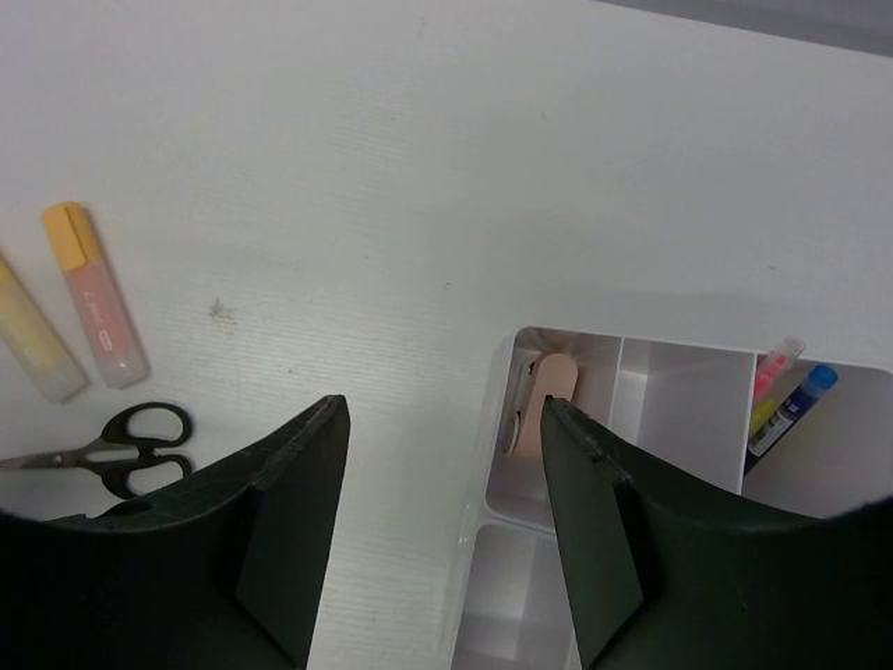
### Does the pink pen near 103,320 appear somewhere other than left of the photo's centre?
no

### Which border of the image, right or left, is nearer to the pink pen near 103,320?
left

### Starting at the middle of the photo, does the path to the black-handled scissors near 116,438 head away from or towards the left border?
towards

